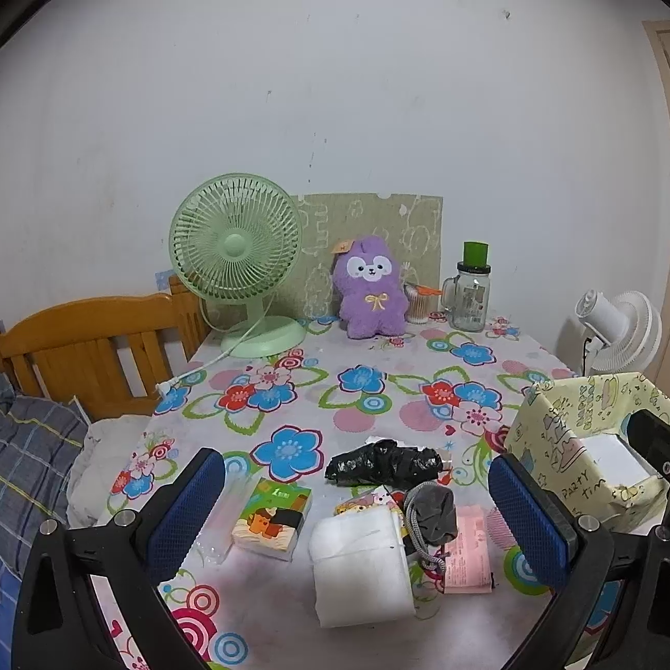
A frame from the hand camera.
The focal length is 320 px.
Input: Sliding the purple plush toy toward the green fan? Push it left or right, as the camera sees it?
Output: left
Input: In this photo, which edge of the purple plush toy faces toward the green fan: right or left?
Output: left
